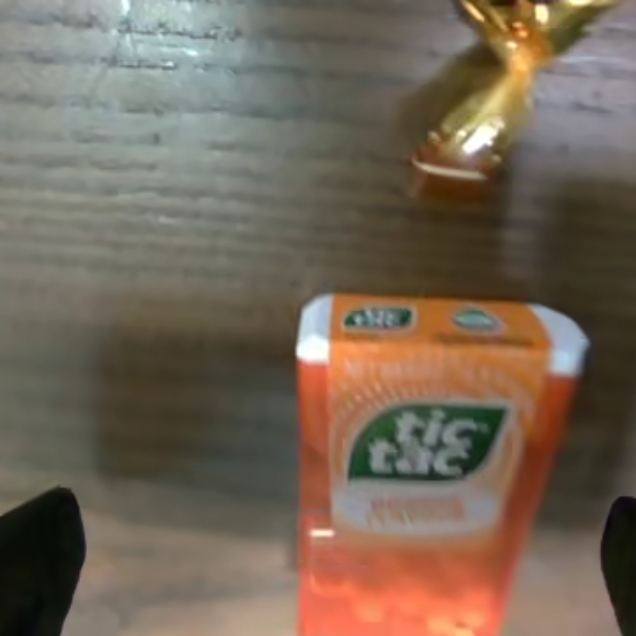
- hey, quick one: which side does the orange box seen at 439,378 need to scoot toward to be centred horizontally in the picture?
- Left
- Toward which side of the photo does the gold-wrapped candy have to be moved to sit in line with the gripper?
- Left
